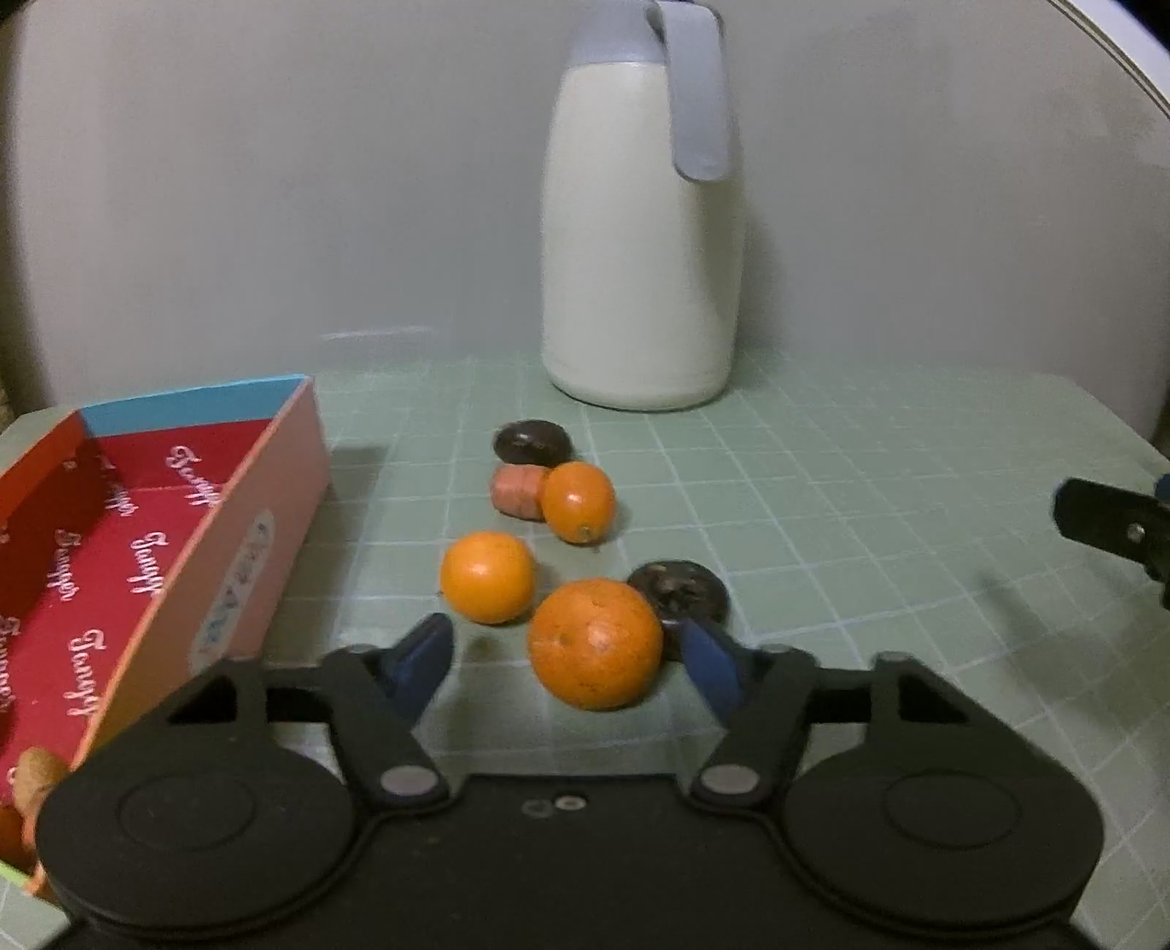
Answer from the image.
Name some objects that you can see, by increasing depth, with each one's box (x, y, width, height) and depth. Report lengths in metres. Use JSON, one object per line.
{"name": "orange fruit", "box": [527, 578, 136, 132], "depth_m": 0.138}
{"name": "dark brown mushroom", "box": [627, 560, 103, 101], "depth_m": 0.171}
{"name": "orange fruit", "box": [440, 531, 97, 94], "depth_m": 0.172}
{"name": "orange fruit", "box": [540, 461, 76, 83], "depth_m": 0.212}
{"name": "dark brown mushroom", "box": [493, 419, 80, 49], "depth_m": 0.251}
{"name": "white thermos jug", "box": [542, 0, 202, 410], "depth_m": 0.262}

